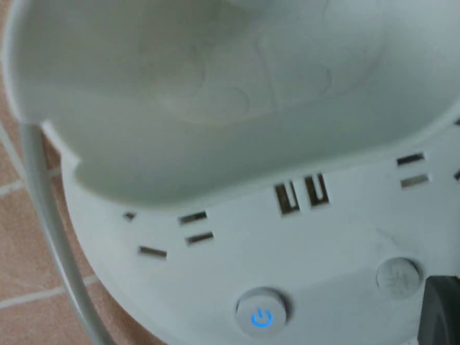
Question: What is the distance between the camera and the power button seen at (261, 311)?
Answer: 133 mm

